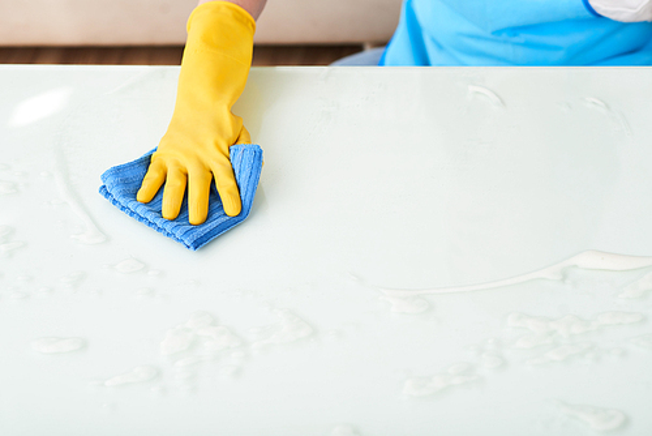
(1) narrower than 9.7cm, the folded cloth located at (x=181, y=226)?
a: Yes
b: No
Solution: b
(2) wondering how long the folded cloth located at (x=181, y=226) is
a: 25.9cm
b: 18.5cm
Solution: b
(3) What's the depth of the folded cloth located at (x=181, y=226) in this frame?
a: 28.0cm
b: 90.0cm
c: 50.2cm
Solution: b
